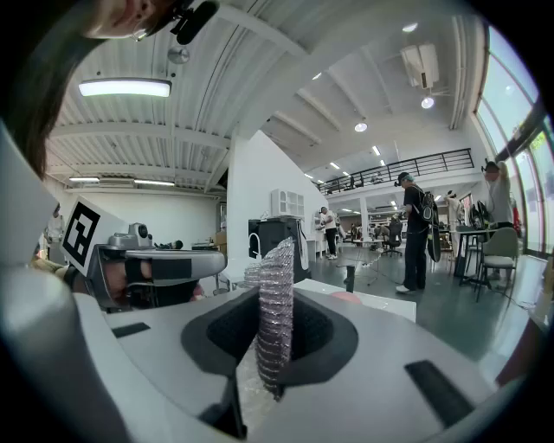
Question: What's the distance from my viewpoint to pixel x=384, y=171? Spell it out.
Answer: four hundred sixty-seven centimetres

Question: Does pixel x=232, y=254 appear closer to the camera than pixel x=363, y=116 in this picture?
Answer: yes

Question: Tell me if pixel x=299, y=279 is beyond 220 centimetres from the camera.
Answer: no

